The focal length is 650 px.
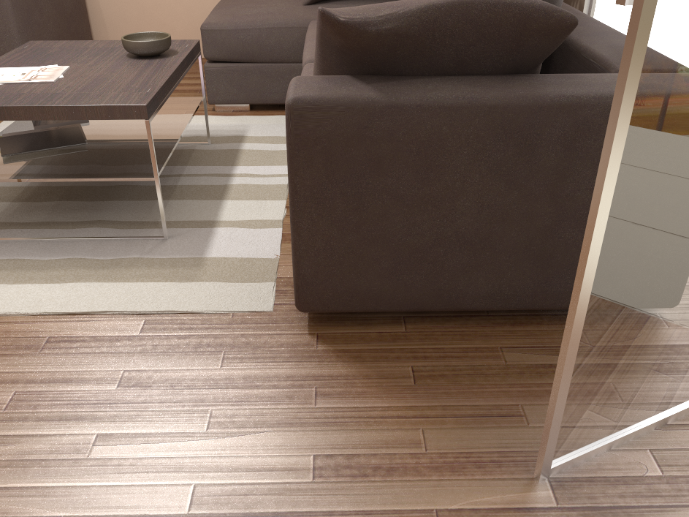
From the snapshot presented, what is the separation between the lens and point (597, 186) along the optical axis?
119 cm

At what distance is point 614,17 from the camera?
3.13 m

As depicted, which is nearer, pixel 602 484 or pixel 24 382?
pixel 602 484

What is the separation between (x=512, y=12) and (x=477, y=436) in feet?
3.73

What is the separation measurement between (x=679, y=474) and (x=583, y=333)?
0.53m

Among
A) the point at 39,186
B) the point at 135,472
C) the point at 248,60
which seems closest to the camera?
the point at 135,472

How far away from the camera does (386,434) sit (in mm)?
1704

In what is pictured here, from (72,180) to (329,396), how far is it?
54.8 inches

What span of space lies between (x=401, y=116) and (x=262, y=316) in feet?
2.72

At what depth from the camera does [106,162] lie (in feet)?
8.64

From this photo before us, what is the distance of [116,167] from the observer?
8.51 feet

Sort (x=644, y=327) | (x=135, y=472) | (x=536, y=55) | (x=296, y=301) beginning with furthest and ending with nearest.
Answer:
1. (x=296, y=301)
2. (x=536, y=55)
3. (x=135, y=472)
4. (x=644, y=327)

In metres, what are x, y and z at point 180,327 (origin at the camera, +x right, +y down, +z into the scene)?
(-0.54, 0.23, 2.11)

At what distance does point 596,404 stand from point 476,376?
1.39 ft

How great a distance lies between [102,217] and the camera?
9.16 ft

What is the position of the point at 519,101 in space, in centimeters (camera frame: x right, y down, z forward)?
(47, -42, 174)

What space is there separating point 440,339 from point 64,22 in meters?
3.83

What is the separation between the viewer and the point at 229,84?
3.98 m

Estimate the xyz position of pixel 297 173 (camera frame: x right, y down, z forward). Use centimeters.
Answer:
(-13, -24, 183)

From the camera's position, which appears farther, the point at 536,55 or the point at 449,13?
the point at 536,55

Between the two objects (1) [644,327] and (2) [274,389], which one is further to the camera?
(2) [274,389]

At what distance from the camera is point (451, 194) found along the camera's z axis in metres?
1.87

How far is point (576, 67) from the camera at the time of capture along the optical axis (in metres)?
2.28
